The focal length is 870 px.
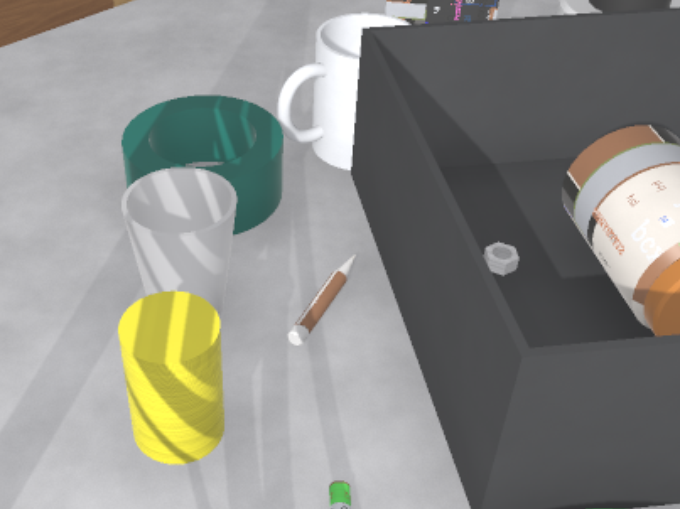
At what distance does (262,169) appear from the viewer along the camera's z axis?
1.915 feet

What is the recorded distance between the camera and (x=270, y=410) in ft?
1.60

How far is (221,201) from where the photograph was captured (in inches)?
20.29

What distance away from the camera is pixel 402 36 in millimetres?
591

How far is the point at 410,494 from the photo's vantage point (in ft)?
1.49

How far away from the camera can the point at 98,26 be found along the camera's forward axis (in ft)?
2.74

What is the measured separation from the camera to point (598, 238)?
55.3cm

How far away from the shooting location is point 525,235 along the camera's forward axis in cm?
61.4

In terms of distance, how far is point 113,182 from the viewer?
640mm
